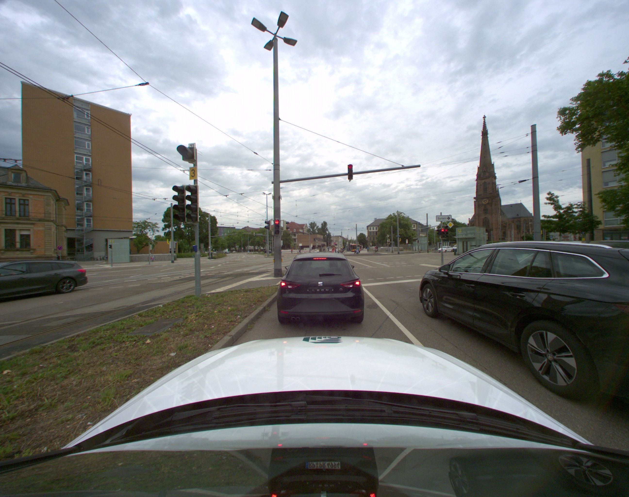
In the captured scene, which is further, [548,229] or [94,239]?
[94,239]

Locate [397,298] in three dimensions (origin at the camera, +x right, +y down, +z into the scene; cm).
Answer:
(241, 154, 718)

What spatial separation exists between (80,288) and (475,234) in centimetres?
4187

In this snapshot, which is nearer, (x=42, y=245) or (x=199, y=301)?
(x=199, y=301)

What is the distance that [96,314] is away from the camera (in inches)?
241

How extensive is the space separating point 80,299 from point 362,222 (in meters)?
32.5

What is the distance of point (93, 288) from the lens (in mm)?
11270

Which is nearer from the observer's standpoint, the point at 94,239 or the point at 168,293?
the point at 168,293

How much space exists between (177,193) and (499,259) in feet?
26.4

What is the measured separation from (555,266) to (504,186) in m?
21.4

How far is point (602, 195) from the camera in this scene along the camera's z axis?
27.1 m

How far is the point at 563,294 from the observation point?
239 cm

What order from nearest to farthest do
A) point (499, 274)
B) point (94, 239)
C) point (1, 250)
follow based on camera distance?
point (499, 274), point (1, 250), point (94, 239)

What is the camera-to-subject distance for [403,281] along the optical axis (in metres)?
11.1

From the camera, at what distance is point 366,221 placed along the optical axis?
119 ft

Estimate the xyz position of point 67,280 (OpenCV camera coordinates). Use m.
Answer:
(-10.81, 1.43, 10.12)

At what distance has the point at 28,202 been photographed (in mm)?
32417

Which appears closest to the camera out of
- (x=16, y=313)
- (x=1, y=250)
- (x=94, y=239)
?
(x=16, y=313)

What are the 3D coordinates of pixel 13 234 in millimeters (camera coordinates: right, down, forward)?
(-41069, -1642, 31627)

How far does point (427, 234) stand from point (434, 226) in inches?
197

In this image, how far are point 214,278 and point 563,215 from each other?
27.5 m

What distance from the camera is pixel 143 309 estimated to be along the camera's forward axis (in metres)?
6.58

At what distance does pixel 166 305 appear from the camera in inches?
254
